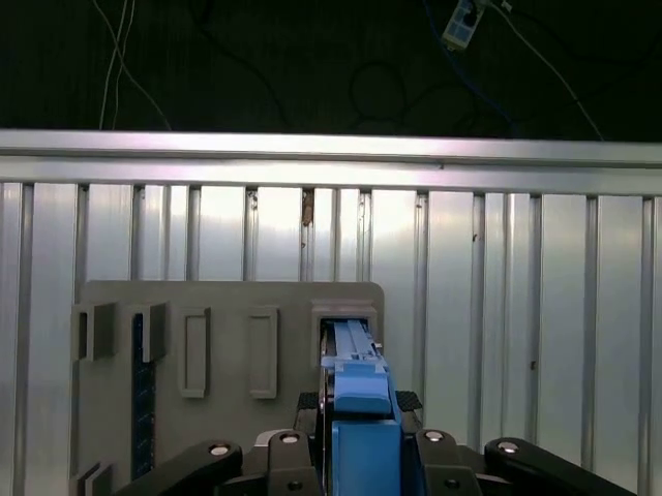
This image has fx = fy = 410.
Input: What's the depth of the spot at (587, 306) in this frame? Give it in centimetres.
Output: Depth: 28.5 centimetres.
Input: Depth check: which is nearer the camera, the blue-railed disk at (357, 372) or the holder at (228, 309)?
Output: The blue-railed disk is in front.
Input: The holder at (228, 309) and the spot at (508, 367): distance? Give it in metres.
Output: About 0.197 metres apart.
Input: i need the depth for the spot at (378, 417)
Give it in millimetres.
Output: 124 millimetres.
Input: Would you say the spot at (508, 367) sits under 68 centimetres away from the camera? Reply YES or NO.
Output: YES.
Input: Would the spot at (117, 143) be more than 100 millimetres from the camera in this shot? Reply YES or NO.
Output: YES.
